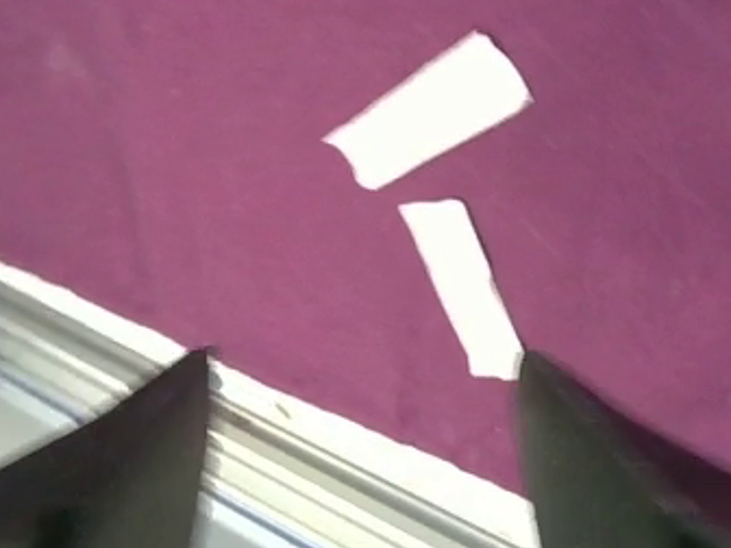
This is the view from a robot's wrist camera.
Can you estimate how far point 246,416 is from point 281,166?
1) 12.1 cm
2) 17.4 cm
2
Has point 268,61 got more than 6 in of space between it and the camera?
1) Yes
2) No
1
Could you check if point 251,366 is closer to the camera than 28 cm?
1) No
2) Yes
1
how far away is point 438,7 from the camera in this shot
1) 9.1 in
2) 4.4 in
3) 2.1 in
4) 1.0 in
1
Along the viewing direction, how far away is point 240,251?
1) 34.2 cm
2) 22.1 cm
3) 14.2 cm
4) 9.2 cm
1
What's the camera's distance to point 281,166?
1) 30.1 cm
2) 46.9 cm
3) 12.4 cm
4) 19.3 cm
1
